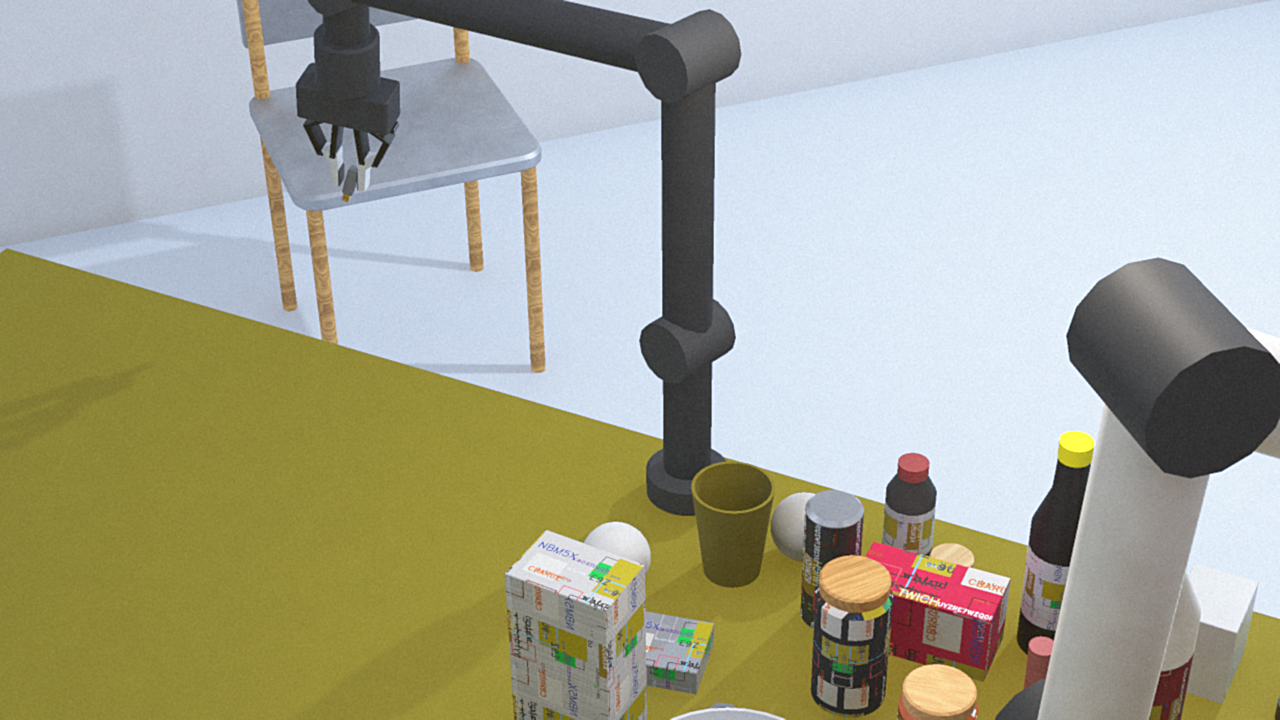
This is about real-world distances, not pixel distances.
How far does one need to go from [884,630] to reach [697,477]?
0.26m

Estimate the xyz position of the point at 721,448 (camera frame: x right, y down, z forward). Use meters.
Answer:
(0.143, 0.155, 3.556)

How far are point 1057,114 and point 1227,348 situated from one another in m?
3.43

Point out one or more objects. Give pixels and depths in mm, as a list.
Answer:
- cup (732, 520): 1880 mm

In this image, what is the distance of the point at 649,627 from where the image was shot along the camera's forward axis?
185.7 cm

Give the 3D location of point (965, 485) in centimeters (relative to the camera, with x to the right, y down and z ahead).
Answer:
(55.6, 21.4, 346.2)

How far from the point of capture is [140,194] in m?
4.19

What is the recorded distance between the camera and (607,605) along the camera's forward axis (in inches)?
64.56

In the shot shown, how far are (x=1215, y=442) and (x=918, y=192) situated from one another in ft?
10.02

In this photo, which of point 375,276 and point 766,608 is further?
point 375,276

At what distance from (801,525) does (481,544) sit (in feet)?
1.04

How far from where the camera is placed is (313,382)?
222.9cm

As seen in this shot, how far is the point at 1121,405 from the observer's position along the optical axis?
1.26m

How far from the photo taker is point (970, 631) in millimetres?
1805

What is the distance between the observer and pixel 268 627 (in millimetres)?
1903

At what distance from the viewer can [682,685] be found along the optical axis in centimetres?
182.0

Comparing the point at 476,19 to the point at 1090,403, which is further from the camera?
the point at 1090,403

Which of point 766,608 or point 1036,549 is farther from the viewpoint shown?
point 766,608
